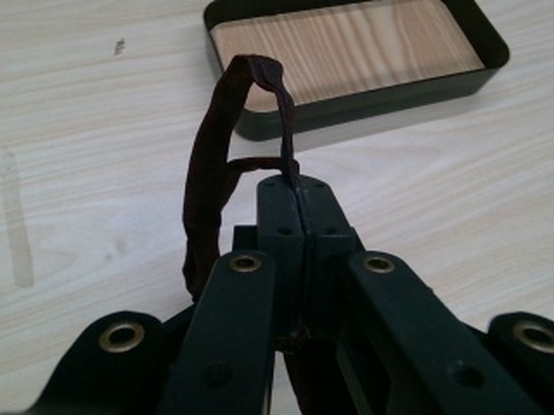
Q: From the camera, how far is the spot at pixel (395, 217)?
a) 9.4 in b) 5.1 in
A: a
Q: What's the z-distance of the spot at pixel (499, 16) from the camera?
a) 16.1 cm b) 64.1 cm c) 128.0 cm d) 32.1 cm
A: d
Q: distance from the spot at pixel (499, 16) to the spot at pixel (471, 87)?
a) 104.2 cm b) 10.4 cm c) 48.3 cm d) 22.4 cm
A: b
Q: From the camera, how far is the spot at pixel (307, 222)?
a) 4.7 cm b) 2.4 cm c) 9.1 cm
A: c
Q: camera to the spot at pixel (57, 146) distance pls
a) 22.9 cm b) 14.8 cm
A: a
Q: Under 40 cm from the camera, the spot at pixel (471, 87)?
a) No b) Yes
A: b
